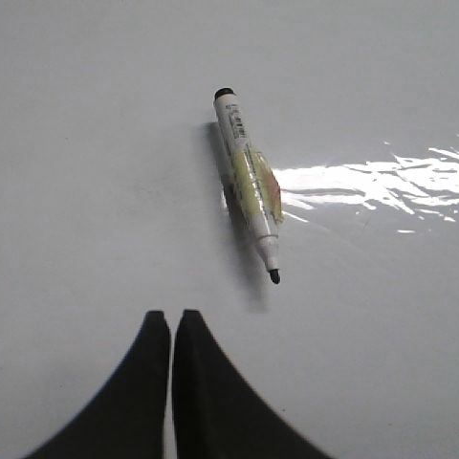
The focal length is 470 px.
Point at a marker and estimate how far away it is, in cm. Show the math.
Position in the image: (255, 186)
Opposite edges: (233, 192), (274, 176)
Size in pixels = sqrt((274 - 233)**2 + (192 - 176)**2) = 44 px
Real size ~ 2.6 cm
Distance from the camera = focal length * real size / size in pixels = 470 * 2.6 / 44 = 27.8 cm
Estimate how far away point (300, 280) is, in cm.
28.0
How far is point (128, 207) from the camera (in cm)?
30.2
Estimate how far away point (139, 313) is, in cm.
27.3
